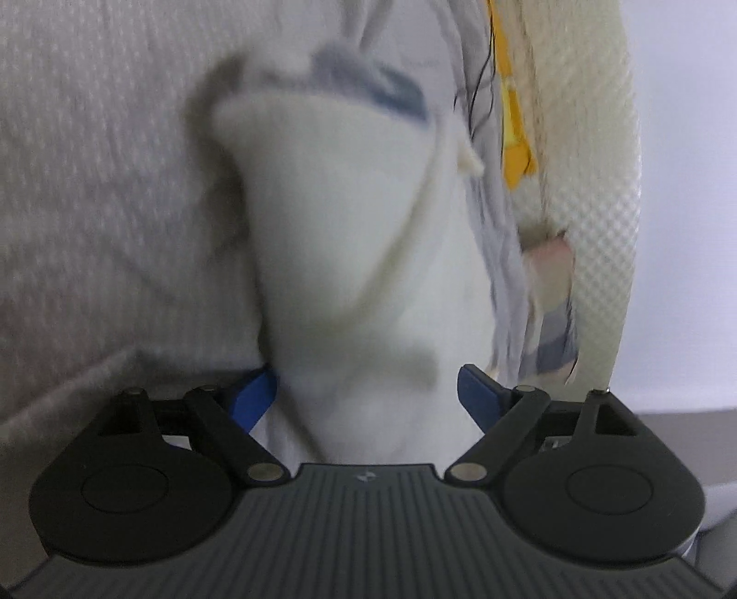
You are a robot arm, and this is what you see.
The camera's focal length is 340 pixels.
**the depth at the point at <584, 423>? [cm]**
7.3 cm.

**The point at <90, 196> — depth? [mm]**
75 mm.

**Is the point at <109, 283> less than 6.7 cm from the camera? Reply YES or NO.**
NO.

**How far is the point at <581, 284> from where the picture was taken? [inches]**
45.9 in.

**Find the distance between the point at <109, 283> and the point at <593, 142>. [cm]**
125.9 cm.

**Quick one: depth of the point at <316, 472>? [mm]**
61 mm.

